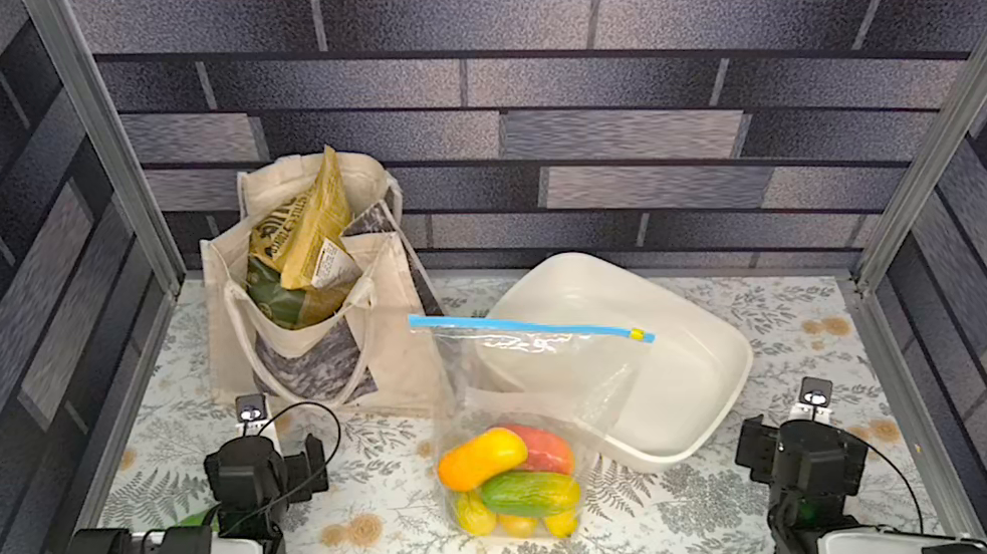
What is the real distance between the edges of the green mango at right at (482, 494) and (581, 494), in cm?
11.9
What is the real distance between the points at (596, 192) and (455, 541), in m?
0.583
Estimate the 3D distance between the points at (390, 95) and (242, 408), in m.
0.486
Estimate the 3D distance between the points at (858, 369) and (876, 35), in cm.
47.7
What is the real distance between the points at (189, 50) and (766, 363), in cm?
93.9
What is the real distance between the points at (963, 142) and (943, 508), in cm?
51.7
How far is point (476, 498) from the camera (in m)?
0.902
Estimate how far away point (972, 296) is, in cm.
101.1
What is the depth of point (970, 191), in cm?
102.0
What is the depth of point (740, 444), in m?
0.898
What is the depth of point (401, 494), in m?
0.984
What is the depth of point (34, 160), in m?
0.901
